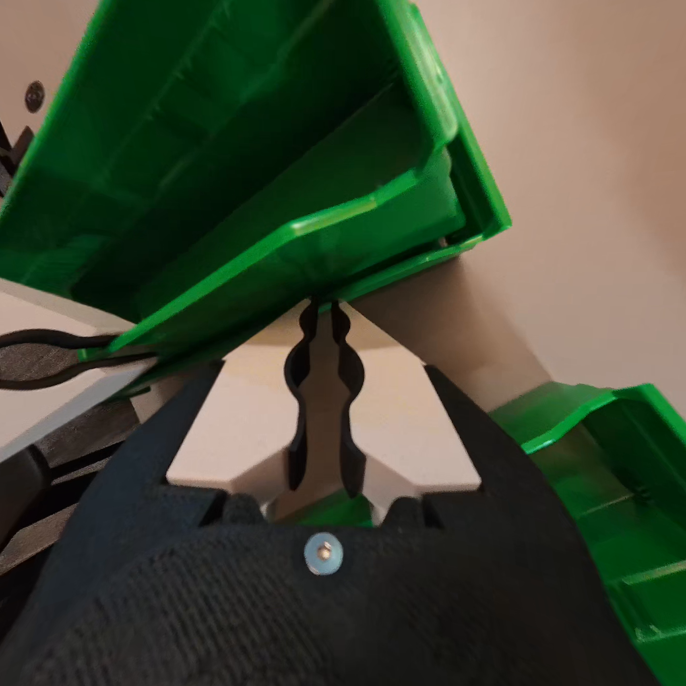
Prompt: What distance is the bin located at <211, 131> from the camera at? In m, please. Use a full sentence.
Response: From the lens, the bin located at <211, 131> is about 0.146 metres away.

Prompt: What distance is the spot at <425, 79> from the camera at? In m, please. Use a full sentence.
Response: From the lens, the spot at <425, 79> is about 0.062 metres away.

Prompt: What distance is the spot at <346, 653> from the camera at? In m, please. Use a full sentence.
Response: From the lens, the spot at <346, 653> is about 0.042 metres away.

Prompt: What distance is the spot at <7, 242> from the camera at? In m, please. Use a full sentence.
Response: From the lens, the spot at <7, 242> is about 0.155 metres away.

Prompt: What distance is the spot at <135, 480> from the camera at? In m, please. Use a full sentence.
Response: From the lens, the spot at <135, 480> is about 0.063 metres away.

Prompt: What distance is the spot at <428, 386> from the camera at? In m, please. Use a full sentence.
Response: From the lens, the spot at <428, 386> is about 0.089 metres away.

